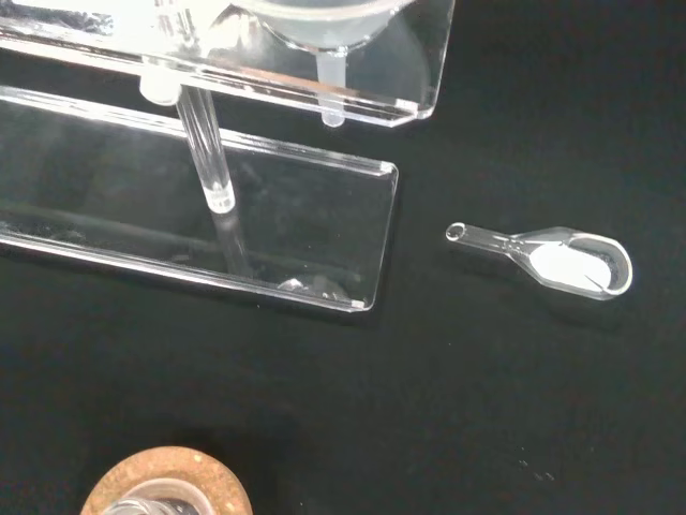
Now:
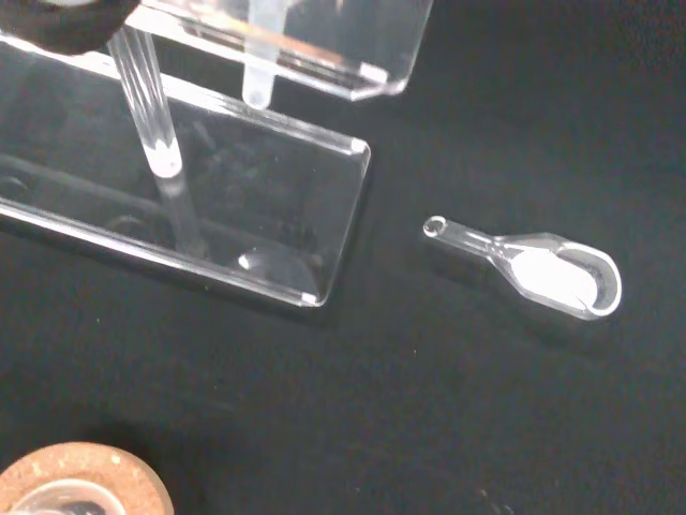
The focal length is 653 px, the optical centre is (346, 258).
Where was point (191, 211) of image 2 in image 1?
[240, 238]
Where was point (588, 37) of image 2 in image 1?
[577, 48]
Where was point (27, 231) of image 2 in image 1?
[100, 269]
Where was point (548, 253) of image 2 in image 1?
[561, 245]
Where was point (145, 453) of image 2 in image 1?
[221, 453]
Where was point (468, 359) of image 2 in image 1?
[500, 346]
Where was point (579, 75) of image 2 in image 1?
[572, 83]
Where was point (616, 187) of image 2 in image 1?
[617, 180]
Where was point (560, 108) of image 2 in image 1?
[557, 115]
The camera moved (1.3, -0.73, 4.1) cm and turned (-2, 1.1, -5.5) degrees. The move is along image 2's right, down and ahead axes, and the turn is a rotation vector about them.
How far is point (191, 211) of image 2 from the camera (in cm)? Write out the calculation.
In image 1: (240, 238)
Lens distortion: small
Corrected for the turn = (240, 238) rotated by (2, -1.1, 5.5) degrees = (230, 204)
Shift in x = 230 − 191 = 39 px
Pixels from centre = 230 − 346 = -116 px
Depth = (focal length × move right − pixels from centre × move ahead) / shift = (653 × 1.3 − (-116) × 4.1) / 39 = (848.9 − (-475.6)) / 39 = 1324.5 / 39 = 34.0 cm
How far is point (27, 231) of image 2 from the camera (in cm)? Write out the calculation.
In image 1: (100, 269)
Lens distortion: small
Corrected for the turn = (100, 269) rotated by (2, -1.1, 5.5) degrees = (87, 222)
Shift in x = 87 − 27 = 60 px
Pixels from centre = 87 − 346 = -259 px
Depth = (focal length × move right − pixels from centre × move ahead) / shift = (653 × 1.3 − (-259) × 4.1) / 60 = (848.9 − (-1061.9)) / 60 = 1910.8 / 60 = 31.8 cm
